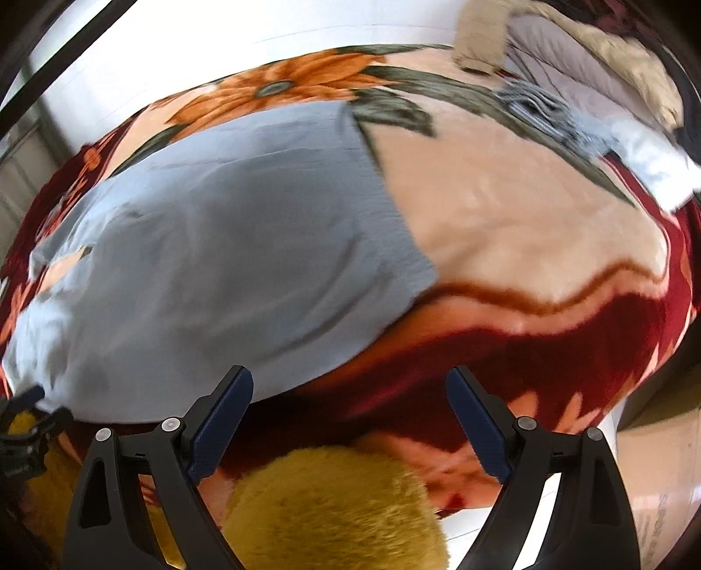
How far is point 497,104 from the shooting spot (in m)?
0.29

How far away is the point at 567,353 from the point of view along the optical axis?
155 millimetres

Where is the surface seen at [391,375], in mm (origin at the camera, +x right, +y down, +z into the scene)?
(22, 45, 143)

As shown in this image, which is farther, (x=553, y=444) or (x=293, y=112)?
(x=293, y=112)

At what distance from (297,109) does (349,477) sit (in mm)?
336

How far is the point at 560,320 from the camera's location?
0.16 meters

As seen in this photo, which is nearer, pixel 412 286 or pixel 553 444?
pixel 553 444

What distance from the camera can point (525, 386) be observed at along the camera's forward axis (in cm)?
15.2

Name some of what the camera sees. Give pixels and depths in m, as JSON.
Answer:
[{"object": "waistband", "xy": [386, 197], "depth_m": 0.180}]

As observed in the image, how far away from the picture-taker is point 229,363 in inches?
6.16

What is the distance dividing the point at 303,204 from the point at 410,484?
186 millimetres

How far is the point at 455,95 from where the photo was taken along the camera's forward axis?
29.8 cm

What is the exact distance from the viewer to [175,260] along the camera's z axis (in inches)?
6.82

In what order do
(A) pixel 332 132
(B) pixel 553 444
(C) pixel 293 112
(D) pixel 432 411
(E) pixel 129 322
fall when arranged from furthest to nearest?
(C) pixel 293 112 > (A) pixel 332 132 > (E) pixel 129 322 > (D) pixel 432 411 > (B) pixel 553 444

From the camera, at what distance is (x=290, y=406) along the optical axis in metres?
0.14

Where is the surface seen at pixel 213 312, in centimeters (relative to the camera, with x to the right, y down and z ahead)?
(-9.4, 1.3, 16.8)

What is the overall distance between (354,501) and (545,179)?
30.2 centimetres

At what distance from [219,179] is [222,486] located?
0.24 meters
